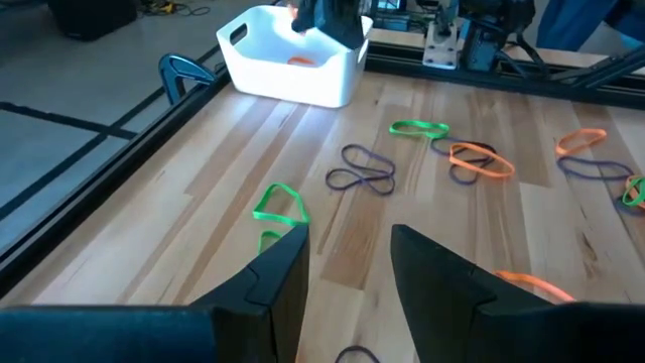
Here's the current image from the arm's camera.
**Question:** If I want the jaws centered on the white basket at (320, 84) vertically in the wrist view, how far up or down do I go? Measure in cm. Tell me briefly.
**Answer:** Roughly 3.3 centimetres up.

**Question:** How far to go forward till I'm level with the white basket? Measure in cm. Tell me briefly.
**Answer:** Roughly 34.7 centimetres.

**Question:** gripper has to go left to reach the white basket?
**Answer:** yes

